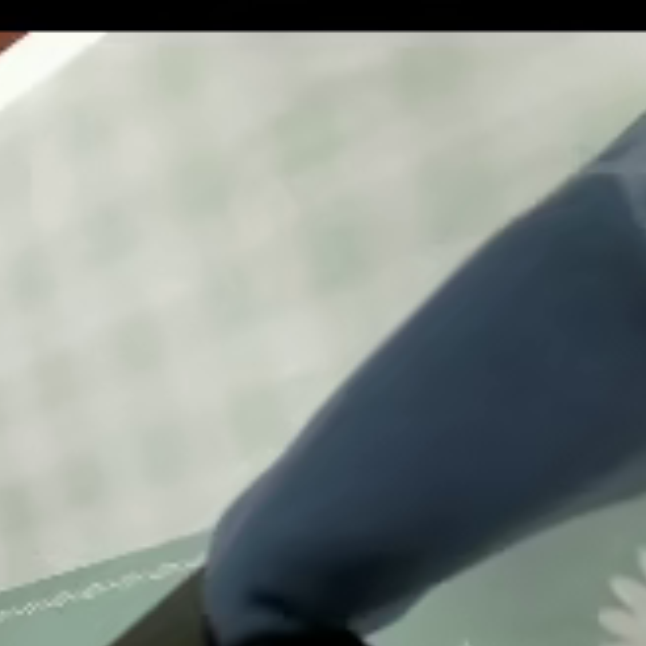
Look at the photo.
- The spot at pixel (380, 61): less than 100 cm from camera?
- yes
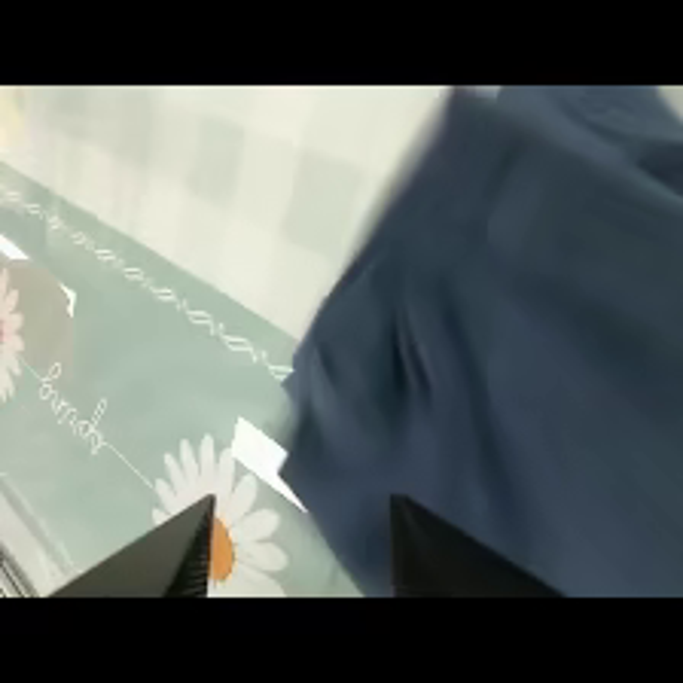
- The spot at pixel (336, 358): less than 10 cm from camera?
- no
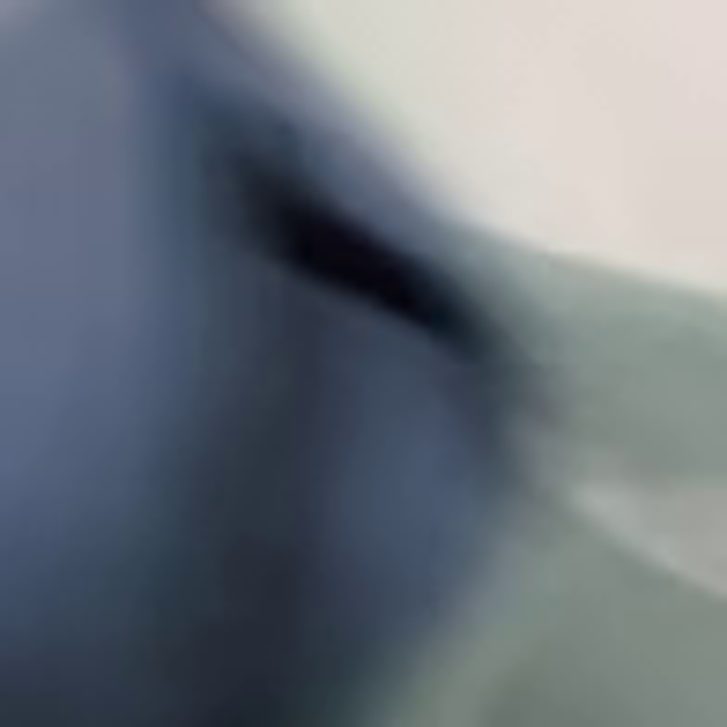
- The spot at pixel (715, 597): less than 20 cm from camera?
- yes
